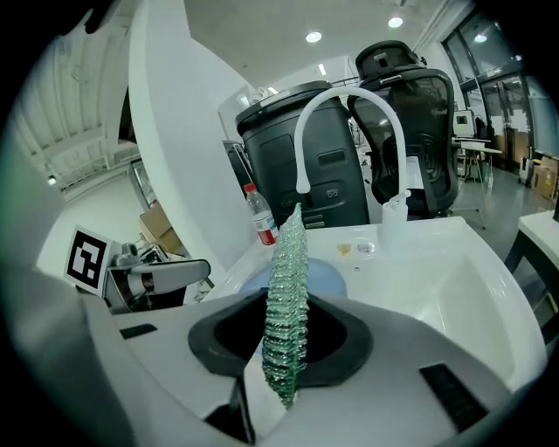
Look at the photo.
does the plate seen at (331, 278) sit closer to the lens than pixel (315, 177) does
True or false?
Answer:
True
Given 49 cm, is pixel (202, 219) nearer the camera than that? True or false?
Answer:
True
What is the depth value of pixel (255, 231)? Tell me briefly.
Answer:
Somewhere near 57.6 cm.
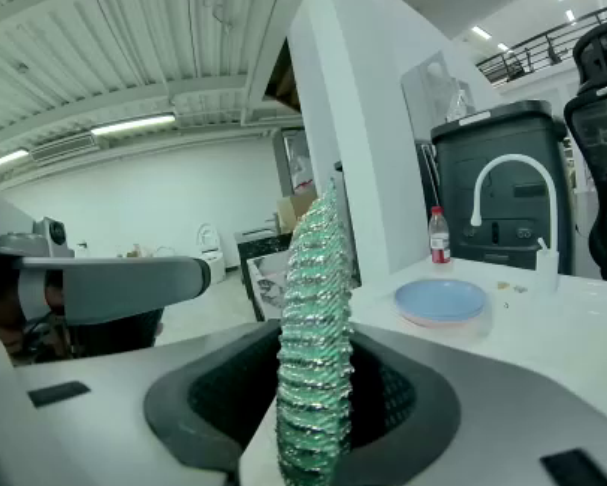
does the plate seen at (440, 301) sit closer to the lens than the bottle seen at (437, 235) does
True or false?
Answer:
True
Given 400 cm, is pixel (263, 45) nearer the camera than that? True or false?
Answer:
True
What is the depth value of pixel (293, 181)? Tell me briefly.
Answer:
Somewhere near 256.8 cm.
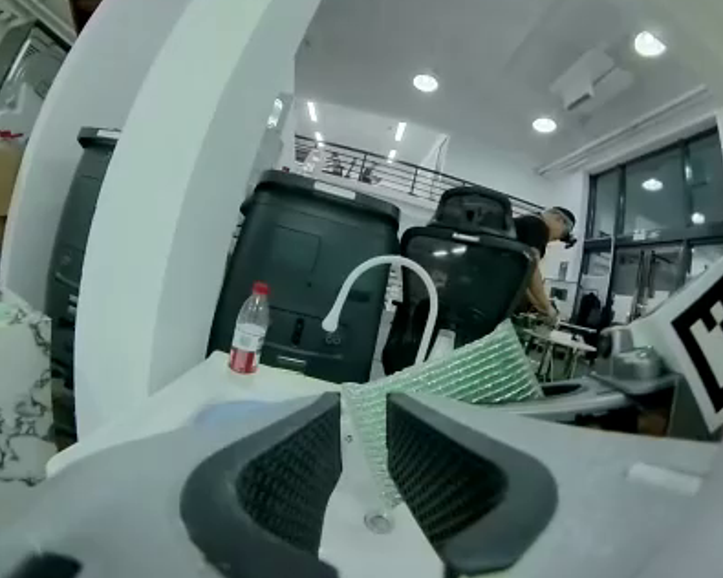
does pixel (277, 280) sit closer to the lens than pixel (465, 375) does
True or false?
Answer:
False
Given 10 cm, is the scrubber seen at (458, 368) nearer the camera than that? True or false?
Answer:
False
What is the depth value of pixel (366, 203)? Tell me briefly.
Answer:
Somewhere near 82.8 cm.
